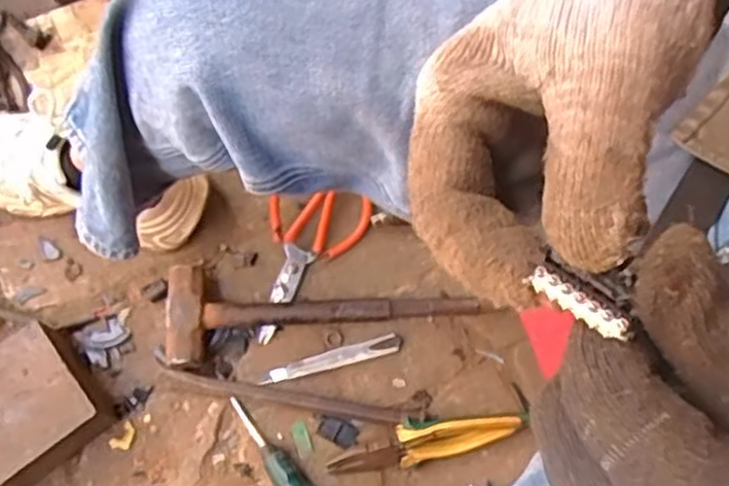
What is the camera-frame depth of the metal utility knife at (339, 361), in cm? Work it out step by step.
Edge pixels: (260, 380), (402, 341)
Actual size parallel to the image plane ~ 14.9 cm
Apparent size = sqrt((402 - 260)**2 + (380 - 341)**2) = 147 px
Focal length ~ 740 px
Depth = focal length * actual size / apparent size = 740 * 14.9 / 147 = 75.0 cm
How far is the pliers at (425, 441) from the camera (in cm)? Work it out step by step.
Edge pixels: (327, 466), (526, 420)
Actual size parallel to the image plane ~ 19.9 cm
Apparent size = sqrt((526 - 327)**2 + (466 - 420)**2) = 204 px
Depth = focal length * actual size / apparent size = 740 * 19.9 / 204 = 72.2 cm
